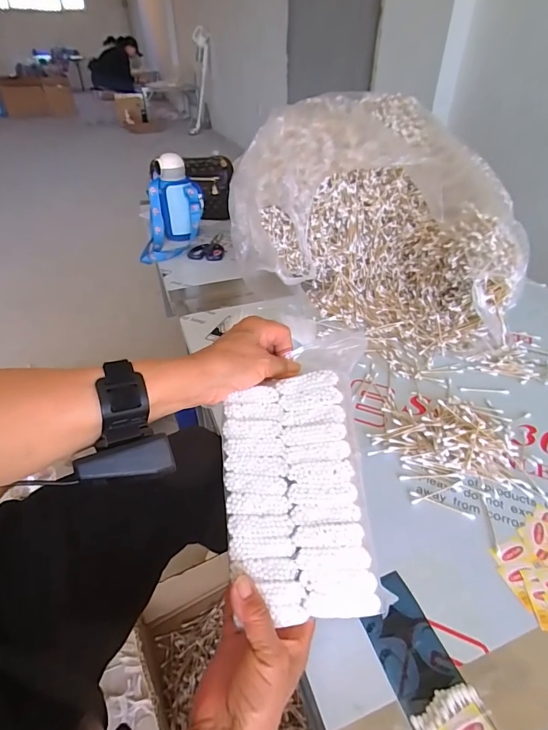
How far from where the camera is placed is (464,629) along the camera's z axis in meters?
0.374

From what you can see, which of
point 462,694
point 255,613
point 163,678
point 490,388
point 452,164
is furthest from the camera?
point 452,164

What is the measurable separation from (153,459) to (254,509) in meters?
0.094

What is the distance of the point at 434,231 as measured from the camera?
0.808 m

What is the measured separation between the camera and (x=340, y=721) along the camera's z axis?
32.5 cm

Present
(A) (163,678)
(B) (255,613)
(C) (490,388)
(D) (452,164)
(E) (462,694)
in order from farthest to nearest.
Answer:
(D) (452,164), (A) (163,678), (C) (490,388), (E) (462,694), (B) (255,613)

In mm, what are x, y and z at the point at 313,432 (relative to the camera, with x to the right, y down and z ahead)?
(34, 59, 348)

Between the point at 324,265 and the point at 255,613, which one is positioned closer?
the point at 255,613

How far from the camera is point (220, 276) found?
93.4 centimetres

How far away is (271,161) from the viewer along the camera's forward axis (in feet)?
2.724

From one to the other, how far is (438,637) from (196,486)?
0.308 meters

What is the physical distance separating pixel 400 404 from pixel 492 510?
18.6 cm

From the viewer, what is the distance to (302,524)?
0.325 metres

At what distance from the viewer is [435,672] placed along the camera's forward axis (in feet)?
1.140

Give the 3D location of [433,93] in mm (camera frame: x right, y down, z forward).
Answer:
(687, -1170, 1723)

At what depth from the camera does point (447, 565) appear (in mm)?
422

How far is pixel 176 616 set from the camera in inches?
29.97

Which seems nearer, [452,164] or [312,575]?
[312,575]

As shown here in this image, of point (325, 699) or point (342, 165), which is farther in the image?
point (342, 165)

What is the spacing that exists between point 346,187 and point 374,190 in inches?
2.25

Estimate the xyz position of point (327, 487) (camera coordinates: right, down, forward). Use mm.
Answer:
(44, 101, 330)

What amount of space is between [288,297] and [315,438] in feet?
1.764

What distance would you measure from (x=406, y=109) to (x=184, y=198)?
1.829 ft
